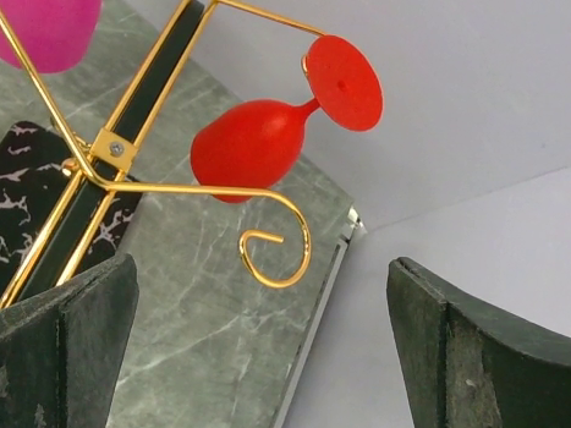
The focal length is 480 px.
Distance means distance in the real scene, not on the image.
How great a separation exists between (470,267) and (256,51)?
35.3cm

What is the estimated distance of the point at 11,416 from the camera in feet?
0.264

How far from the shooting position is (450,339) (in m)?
0.097

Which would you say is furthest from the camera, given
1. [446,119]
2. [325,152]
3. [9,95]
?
[325,152]

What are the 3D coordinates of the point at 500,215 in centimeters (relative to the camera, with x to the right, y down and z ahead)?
(24.3, 0.2, 54.3)

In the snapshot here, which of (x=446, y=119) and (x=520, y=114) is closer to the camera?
(x=520, y=114)

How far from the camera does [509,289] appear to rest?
0.472 metres

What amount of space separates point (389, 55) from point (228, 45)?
0.201 metres

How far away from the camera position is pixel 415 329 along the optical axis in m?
0.121

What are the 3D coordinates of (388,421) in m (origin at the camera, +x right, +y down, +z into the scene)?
(0.103, 0.208, 0.485)

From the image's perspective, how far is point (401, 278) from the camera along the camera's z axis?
0.440 ft

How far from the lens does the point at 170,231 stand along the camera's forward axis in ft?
1.768

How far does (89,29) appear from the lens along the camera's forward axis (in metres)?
0.360

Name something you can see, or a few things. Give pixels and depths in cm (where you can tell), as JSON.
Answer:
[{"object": "rack", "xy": [119, 143], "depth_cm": 22.9}, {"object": "red glass", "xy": [253, 143]}]

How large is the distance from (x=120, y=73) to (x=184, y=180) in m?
0.144

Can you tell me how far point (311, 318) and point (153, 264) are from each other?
22.2cm

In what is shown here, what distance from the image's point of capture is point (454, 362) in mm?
95

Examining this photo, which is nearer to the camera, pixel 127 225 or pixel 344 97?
pixel 344 97
